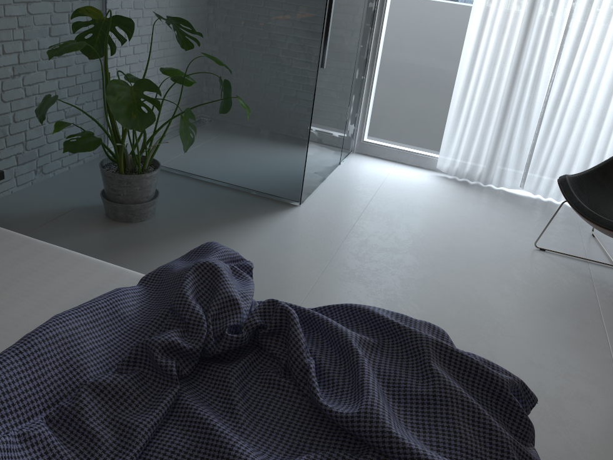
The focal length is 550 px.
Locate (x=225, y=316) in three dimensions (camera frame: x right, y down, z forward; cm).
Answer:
(-19, 20, 129)

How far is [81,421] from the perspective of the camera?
42.4 inches

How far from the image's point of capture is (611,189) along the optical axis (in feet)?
10.3

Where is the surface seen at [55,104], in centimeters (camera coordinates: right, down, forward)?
(-144, -72, 312)

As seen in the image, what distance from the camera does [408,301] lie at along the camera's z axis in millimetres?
2557

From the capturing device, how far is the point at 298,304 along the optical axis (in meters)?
2.43

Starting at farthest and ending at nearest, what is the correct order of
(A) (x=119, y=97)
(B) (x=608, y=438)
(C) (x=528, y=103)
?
1. (C) (x=528, y=103)
2. (A) (x=119, y=97)
3. (B) (x=608, y=438)

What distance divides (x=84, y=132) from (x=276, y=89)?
3.44 feet

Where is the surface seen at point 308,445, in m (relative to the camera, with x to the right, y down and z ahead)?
(0.00, 0.41, 1.09)

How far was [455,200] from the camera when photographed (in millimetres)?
3709

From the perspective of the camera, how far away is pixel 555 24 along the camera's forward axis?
11.4 feet

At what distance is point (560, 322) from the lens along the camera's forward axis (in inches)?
101

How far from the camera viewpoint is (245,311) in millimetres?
1361

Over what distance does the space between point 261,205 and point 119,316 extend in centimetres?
198

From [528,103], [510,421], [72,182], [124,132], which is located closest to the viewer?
[510,421]

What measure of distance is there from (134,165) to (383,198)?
5.19 ft

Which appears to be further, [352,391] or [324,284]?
[324,284]

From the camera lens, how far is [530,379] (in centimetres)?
218

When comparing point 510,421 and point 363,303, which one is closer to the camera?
point 510,421

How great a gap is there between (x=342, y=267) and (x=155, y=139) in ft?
5.14

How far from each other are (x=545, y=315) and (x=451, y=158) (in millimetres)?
1732

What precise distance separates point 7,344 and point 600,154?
3.64 metres

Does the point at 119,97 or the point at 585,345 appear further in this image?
the point at 585,345
